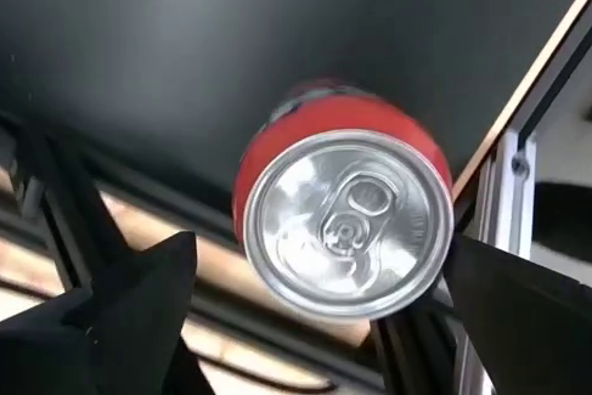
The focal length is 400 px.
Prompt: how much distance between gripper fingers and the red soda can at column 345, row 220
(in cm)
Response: 1.2 cm

